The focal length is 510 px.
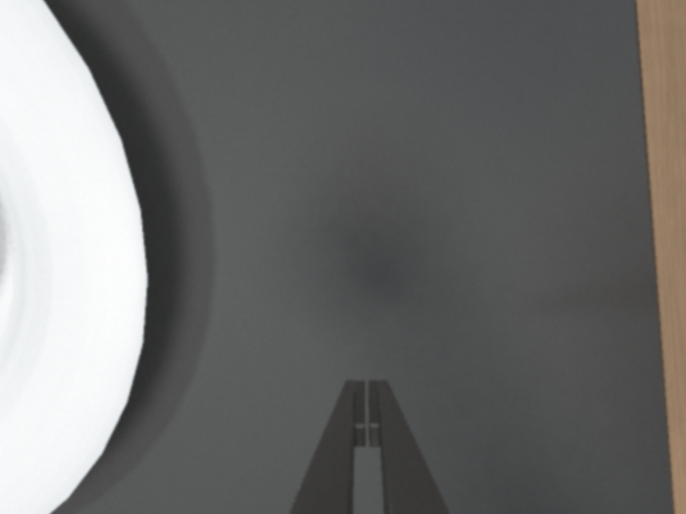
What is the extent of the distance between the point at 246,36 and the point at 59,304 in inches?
4.15

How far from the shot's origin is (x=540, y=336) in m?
0.172

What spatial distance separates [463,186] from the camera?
6.54 inches

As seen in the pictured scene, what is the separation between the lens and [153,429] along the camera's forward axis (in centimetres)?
18.4

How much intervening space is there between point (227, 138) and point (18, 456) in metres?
0.130

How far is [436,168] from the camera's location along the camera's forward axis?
0.544 ft

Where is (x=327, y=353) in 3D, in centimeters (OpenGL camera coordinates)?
(-0.5, -3.4, -17.7)

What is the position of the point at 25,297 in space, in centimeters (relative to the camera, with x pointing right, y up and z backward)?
(-10.7, -1.4, -17.3)

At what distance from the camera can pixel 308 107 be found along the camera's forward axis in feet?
0.543

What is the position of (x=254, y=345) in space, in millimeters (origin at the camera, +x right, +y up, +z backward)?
(-31, -31, -178)

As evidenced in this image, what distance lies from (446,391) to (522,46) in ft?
0.377

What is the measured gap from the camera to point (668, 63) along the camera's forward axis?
0.872 metres

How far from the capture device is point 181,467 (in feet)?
0.610

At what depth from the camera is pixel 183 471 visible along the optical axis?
0.186 metres

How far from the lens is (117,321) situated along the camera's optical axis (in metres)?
0.162
